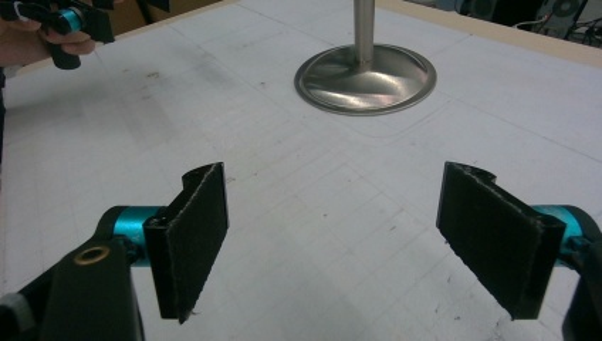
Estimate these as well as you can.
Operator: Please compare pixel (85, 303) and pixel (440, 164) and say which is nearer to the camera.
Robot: pixel (85, 303)
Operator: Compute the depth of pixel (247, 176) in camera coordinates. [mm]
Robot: 244 millimetres
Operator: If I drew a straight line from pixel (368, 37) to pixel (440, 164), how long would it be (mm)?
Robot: 149 millimetres
